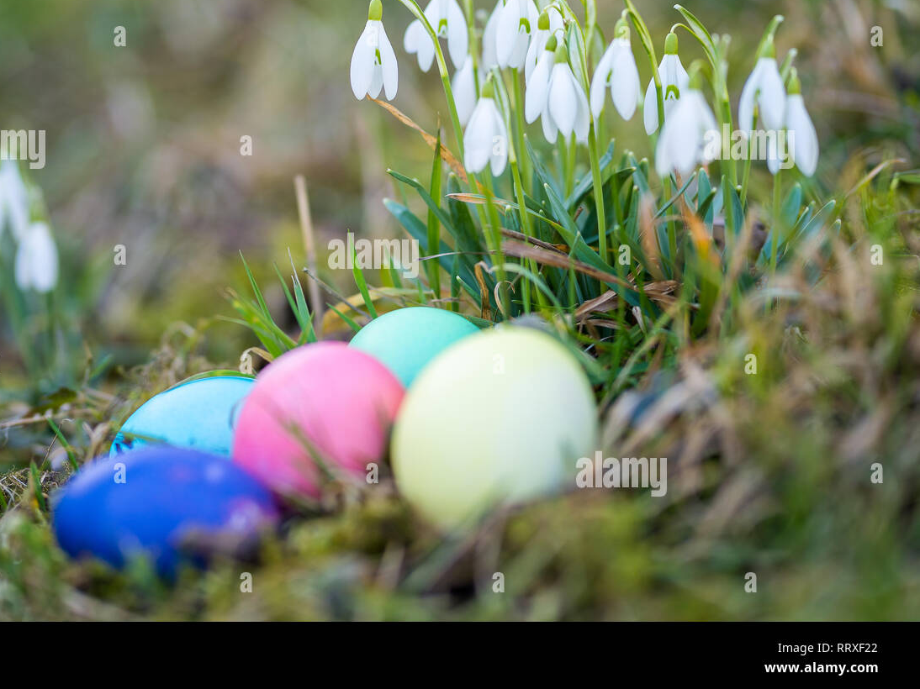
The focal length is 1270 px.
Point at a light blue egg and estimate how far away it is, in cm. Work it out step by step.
Pixel: (188, 416)
Edges: (111, 444), (251, 387)
Span in pixels = √((251 − 111)² + (444 − 387)²) = 151 px
Real span ≈ 3.9 cm
Distance from the camera = focal length × real span / span in pixels = 1270 × 3.9 / 151 = 32.8 cm
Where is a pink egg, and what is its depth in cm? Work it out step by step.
Pixel: (318, 416)
Edges: (237, 462), (390, 372)
Span in pixels = √((390 − 237)² + (462 − 372)²) = 178 px
Real span ≈ 4.1 cm
Distance from the camera = focal length × real span / span in pixels = 1270 × 4.1 / 178 = 29.3 cm
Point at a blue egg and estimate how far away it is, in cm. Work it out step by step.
Pixel: (159, 507)
Edges: (52, 514), (273, 501)
Span in pixels = √((273 − 52)² + (514 − 501)²) = 221 px
Real span ≈ 4.8 cm
Distance from the camera = focal length × real span / span in pixels = 1270 × 4.8 / 221 = 27.6 cm
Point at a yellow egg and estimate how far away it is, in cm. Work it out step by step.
Pixel: (492, 424)
Edges: (399, 490), (577, 363)
Span in pixels = √((577 − 399)² + (490 − 363)²) = 219 px
Real span ≈ 4.7 cm
Distance from the camera = focal length × real span / span in pixels = 1270 × 4.7 / 219 = 27.3 cm
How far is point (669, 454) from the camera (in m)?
0.279
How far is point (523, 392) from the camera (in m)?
0.272
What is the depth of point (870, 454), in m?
0.263
